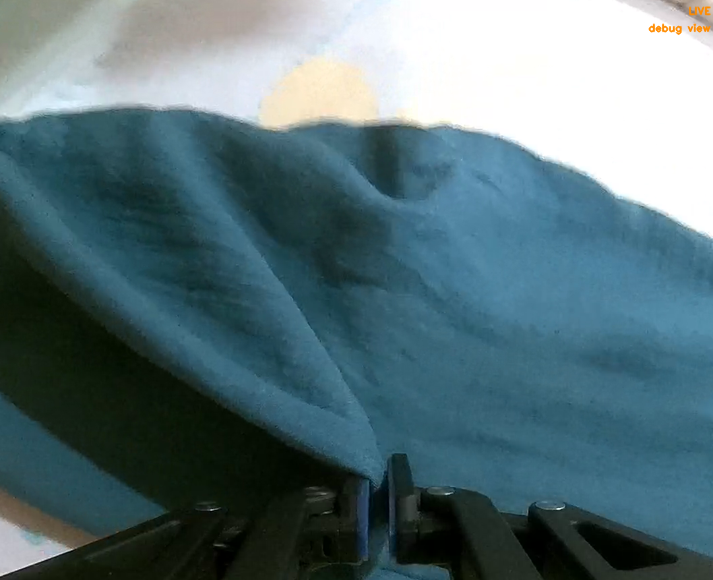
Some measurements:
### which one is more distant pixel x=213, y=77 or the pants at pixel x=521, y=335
pixel x=213, y=77

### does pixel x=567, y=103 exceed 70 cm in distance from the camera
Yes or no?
no

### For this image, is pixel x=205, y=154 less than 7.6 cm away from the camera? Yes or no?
no

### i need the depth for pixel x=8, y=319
about 17.1 cm

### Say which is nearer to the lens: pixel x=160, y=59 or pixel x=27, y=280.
pixel x=27, y=280

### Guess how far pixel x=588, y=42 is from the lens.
about 38.3 cm

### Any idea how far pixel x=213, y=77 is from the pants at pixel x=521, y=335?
about 25.8 cm

